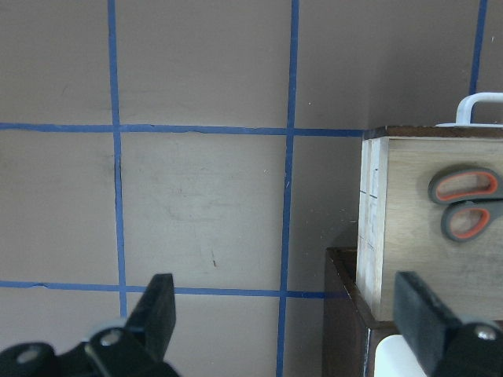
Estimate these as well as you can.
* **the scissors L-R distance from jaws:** 21.1 cm to the right
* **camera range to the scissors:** 38.8 cm
